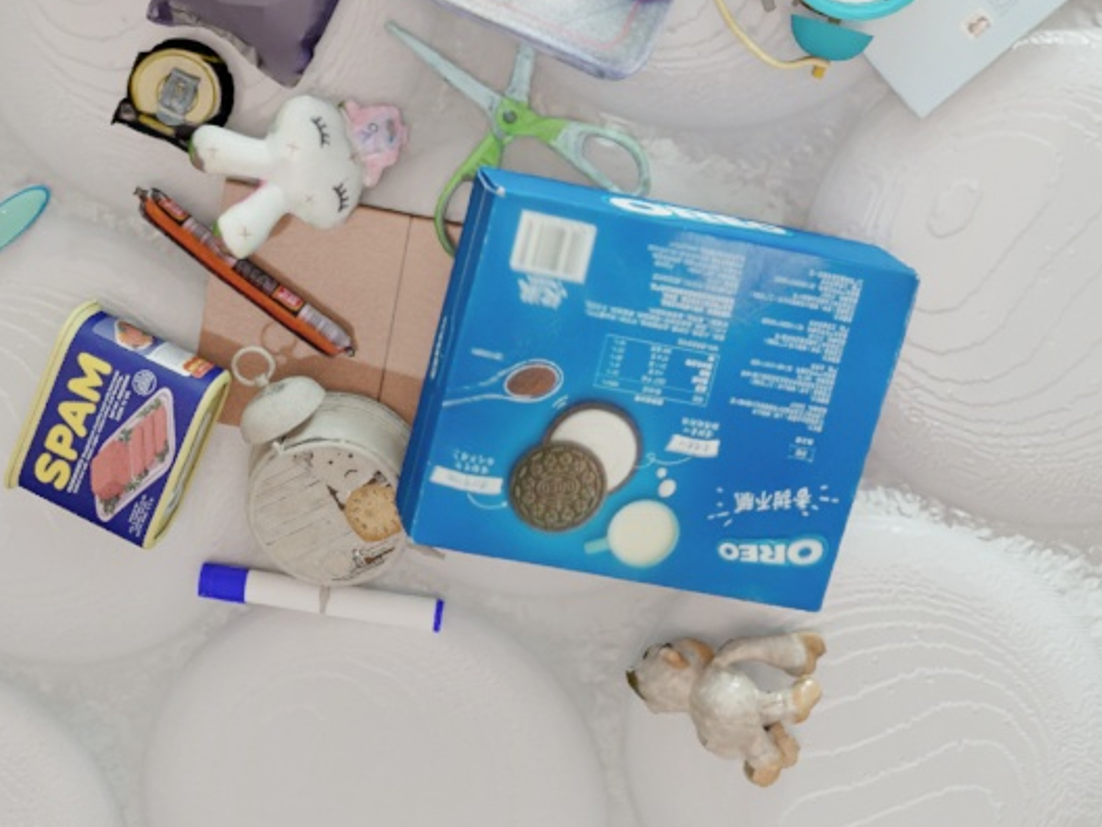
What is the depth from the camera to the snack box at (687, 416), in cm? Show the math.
Opposite edges: (431, 347), (873, 437)
True size across the line of sight ≈ 23.9 cm
Apparent size = √((873 − 431)² + (437 − 347)²) = 451 px
Focal length ≈ 1920 px
Distance = focal length × true size ÷ apparent size = 1920 × 23.9 ÷ 451 = 101.7 cm
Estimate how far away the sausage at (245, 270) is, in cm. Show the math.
Opposite edges: (135, 194), (352, 354)
True size across the line of sight ≈ 15.2 cm
Apparent size = √((352 − 135)² + (354 − 194)²) = 270 px
Distance = focal length × true size ÷ apparent size = 1920 × 15.2 ÷ 270 = 108.1 cm
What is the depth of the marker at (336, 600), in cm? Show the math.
Opposite edges: (197, 579), (443, 614)
True size across the line of sight ≈ 14.4 cm
Apparent size = √((443 − 197)² + (614 − 579)²) = 248 px
Distance = focal length × true size ÷ apparent size = 1920 × 14.4 ÷ 248 = 111.5 cm
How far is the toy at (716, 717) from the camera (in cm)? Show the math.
Opposite edges: (630, 688), (822, 689)
True size across the line of sight ≈ 10.7 cm
Apparent size = √((822 − 630)² + (689 − 688)²) = 192 px
Distance = focal length × true size ÷ apparent size = 1920 × 10.7 ÷ 192 = 107.0 cm
